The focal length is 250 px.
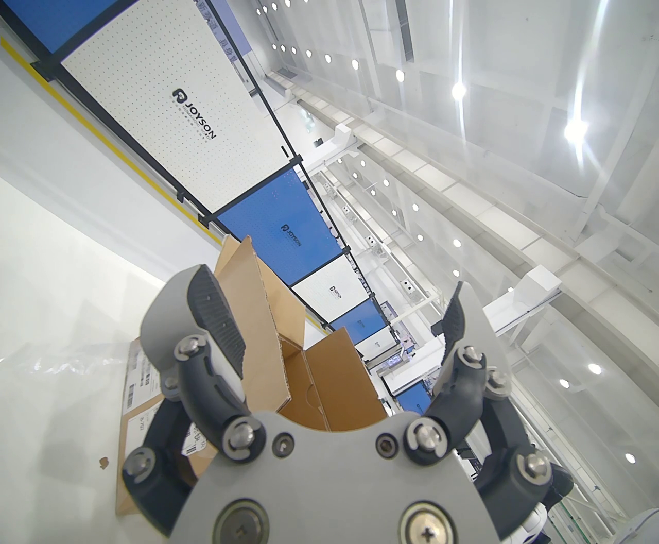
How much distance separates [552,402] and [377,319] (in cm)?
487.7

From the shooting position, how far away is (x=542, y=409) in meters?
5.550

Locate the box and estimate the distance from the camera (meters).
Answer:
(329,381), 0.527 meters

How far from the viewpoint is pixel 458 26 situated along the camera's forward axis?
139.70 inches

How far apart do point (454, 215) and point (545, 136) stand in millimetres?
2327

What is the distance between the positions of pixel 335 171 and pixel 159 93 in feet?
22.495

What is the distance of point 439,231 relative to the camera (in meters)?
6.504

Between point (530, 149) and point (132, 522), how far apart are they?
5.808 m

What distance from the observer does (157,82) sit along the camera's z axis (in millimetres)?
1625

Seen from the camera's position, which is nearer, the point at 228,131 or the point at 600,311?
the point at 228,131

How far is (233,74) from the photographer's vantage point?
177.1 cm

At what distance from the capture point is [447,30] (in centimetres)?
374.5

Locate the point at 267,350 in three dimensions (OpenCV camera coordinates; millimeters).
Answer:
(-66, 74, 233)

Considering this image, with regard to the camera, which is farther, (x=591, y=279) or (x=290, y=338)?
(x=591, y=279)

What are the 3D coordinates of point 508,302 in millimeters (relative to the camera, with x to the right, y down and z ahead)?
(3653, 637, 5149)

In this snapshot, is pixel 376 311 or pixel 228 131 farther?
pixel 376 311

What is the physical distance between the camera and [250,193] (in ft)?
8.031

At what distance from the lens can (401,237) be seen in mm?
7683
